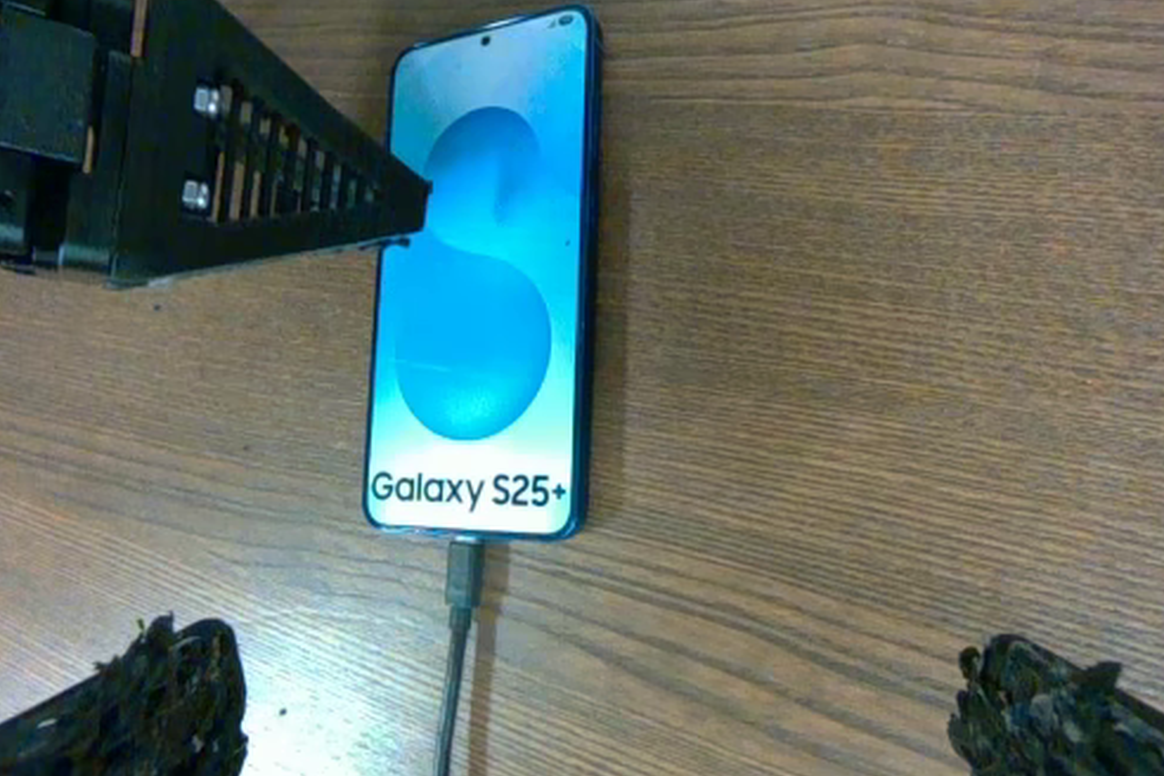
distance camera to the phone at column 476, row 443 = 22.5 centimetres
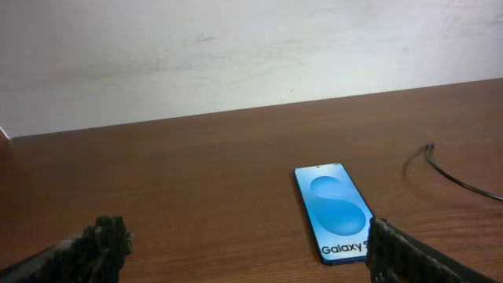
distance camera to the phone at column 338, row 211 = 31.4 centimetres
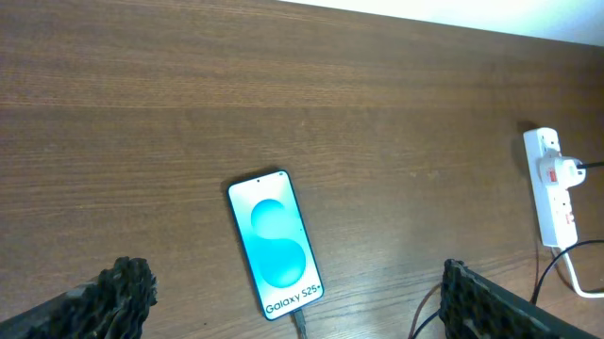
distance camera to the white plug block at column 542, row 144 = 53.3 centimetres
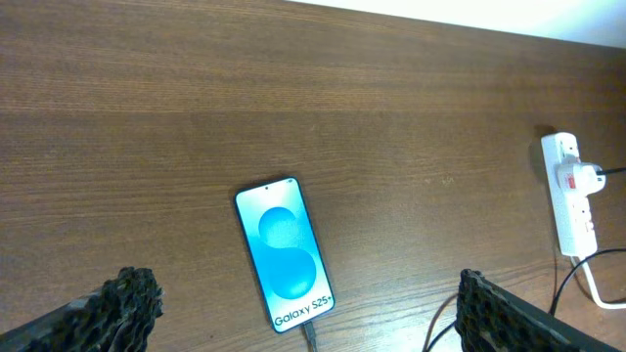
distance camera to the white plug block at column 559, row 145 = 53.6 centimetres
